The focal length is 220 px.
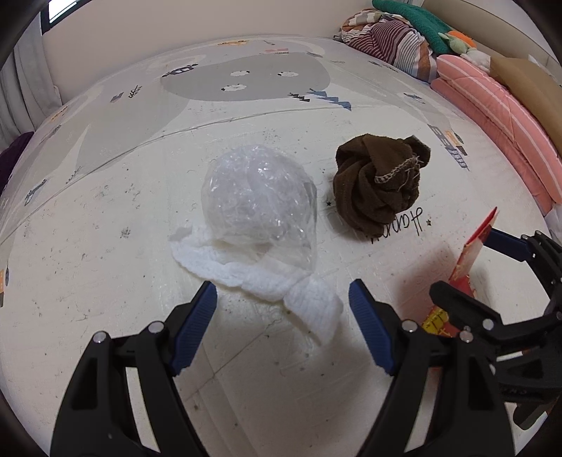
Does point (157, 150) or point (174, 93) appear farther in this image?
point (174, 93)

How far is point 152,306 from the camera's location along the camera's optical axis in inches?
4.98

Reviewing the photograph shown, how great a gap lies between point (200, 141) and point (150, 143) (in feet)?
0.20

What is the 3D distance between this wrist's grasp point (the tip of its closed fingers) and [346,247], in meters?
0.07

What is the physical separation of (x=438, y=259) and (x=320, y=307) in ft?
0.44

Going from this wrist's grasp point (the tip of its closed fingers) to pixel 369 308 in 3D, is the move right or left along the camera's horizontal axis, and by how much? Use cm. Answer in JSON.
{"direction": "right", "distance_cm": 4.0}

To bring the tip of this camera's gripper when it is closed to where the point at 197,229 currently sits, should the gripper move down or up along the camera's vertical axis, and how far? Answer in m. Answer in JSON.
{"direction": "up", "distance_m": 0.034}

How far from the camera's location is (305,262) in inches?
5.26

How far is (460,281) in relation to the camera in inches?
3.74

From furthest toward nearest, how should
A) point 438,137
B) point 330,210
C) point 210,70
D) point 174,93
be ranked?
point 210,70
point 174,93
point 438,137
point 330,210

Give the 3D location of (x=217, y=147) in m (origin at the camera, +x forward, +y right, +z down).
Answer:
(0.197, -0.064, -0.079)

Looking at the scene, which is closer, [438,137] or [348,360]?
[348,360]

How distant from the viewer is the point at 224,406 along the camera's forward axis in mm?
100

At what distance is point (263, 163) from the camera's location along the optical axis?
0.11 m

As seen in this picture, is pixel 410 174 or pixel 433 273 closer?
pixel 410 174

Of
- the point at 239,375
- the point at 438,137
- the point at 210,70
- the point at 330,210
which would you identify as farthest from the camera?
the point at 210,70

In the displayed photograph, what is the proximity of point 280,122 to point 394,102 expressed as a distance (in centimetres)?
24.8

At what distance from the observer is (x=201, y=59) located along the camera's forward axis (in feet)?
1.49

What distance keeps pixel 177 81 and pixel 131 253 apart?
41.5 centimetres

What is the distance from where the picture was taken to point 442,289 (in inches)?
3.85

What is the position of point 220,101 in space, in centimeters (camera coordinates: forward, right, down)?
(27.5, -9.4, -19.1)

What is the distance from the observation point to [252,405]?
0.10m

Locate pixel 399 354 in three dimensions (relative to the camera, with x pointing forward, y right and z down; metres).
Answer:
(0.061, 0.043, 0.046)

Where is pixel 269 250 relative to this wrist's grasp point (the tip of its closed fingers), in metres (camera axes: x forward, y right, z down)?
(0.000, -0.008, -0.021)

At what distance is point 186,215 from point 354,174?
0.13 meters

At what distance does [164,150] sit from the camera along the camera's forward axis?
0.19m
